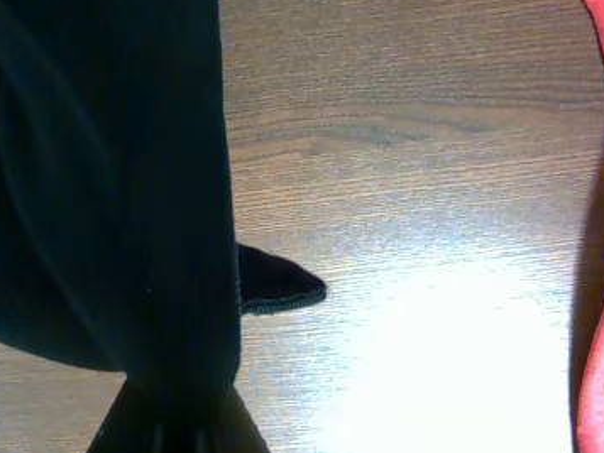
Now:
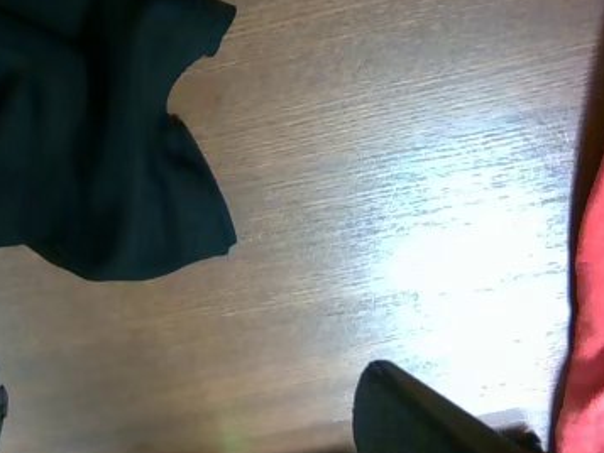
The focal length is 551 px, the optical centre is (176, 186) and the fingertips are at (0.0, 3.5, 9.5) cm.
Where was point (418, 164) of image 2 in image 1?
[433, 327]
